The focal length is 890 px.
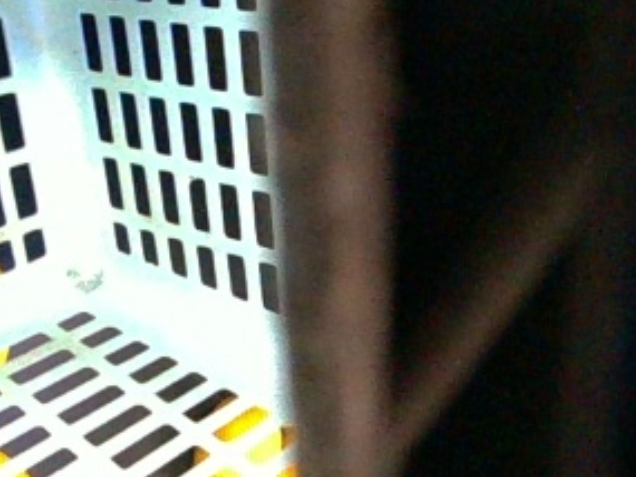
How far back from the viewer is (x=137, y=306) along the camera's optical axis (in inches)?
13.40

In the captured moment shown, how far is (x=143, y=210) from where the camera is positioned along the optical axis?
1.069 feet

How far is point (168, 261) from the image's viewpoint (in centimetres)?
32.5

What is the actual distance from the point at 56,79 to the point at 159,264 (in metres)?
0.074

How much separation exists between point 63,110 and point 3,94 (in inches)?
0.85

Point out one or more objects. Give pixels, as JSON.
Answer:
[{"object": "handle", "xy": [340, 241]}]

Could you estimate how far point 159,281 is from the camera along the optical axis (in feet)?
1.084

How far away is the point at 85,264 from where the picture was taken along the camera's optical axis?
34.9 centimetres

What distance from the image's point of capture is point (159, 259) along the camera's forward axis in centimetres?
32.7

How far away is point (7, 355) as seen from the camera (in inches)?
13.42

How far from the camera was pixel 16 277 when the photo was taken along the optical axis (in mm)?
350

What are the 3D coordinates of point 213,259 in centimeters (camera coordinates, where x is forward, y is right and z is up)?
(30.8, -3.5, -0.7)

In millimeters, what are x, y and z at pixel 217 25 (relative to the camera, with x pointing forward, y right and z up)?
(274, -30, 65)
